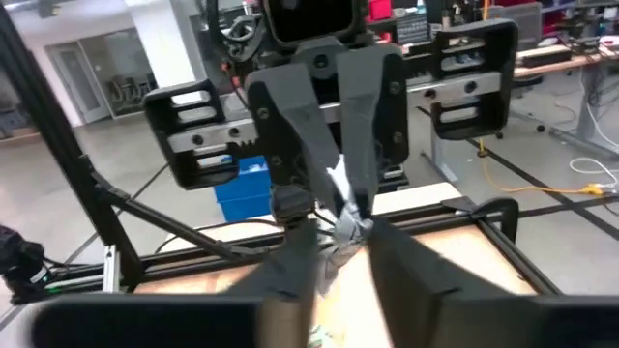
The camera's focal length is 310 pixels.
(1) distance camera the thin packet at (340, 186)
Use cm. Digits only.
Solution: 10.6
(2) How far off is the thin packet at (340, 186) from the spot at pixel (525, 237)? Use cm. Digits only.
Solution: 205.8
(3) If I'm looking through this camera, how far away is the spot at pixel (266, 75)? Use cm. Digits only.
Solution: 14.2
